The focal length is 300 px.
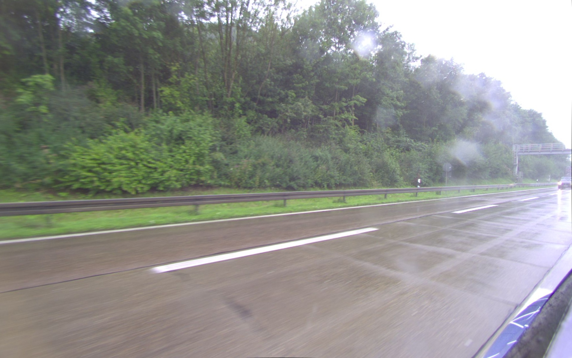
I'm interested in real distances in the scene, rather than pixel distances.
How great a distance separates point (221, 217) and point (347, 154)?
15100 millimetres

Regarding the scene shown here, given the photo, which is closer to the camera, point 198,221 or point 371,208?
point 198,221

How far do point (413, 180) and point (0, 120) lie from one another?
30699 millimetres

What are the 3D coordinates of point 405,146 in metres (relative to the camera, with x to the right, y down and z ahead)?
(14.34, -3.21, 34.39)

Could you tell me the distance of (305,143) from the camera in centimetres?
2546

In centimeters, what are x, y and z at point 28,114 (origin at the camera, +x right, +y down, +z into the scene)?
(-1080, -252, 1257)

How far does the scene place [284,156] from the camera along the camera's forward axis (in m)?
19.3

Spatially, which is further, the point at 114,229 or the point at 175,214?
the point at 175,214

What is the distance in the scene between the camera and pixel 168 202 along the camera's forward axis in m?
9.44

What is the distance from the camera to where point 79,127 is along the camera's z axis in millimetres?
13692

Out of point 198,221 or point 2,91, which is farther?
point 2,91

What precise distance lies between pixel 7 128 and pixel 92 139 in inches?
120

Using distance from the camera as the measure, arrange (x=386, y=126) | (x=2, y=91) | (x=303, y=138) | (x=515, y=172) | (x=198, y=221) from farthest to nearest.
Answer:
(x=515, y=172) → (x=386, y=126) → (x=303, y=138) → (x=2, y=91) → (x=198, y=221)

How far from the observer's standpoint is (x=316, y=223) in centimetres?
908

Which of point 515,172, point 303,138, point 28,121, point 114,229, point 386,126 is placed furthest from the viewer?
point 515,172

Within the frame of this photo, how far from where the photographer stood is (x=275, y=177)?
1864 centimetres

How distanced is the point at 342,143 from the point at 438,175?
44.3ft

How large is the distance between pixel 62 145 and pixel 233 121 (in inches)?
417

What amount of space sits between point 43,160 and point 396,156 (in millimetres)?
25718

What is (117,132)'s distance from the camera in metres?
14.1

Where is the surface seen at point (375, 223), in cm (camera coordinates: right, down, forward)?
(292, 144, 927)

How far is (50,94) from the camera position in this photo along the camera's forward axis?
12.8 metres

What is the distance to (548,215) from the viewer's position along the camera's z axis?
1182 cm
